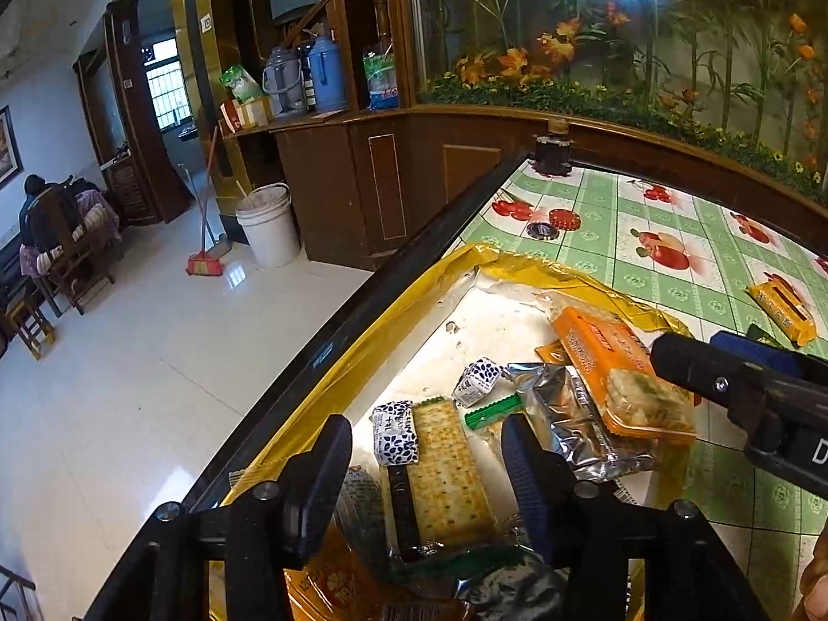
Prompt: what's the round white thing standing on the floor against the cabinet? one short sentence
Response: it's a white plastic bucket.

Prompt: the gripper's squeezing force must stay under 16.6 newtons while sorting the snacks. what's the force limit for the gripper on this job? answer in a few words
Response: under 16.6 newtons

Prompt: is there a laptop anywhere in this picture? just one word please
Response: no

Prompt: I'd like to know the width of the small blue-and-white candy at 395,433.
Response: It's about 0.021 m across.

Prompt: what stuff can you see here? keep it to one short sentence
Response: there's a yellow-rimmed tray of wrapped snacks on a table with a fruit-print cloth, plus a broom, a bucket, some chairs and a wooden cabinet.

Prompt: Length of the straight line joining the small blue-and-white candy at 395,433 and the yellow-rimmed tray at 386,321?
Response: roughly 0.073 m

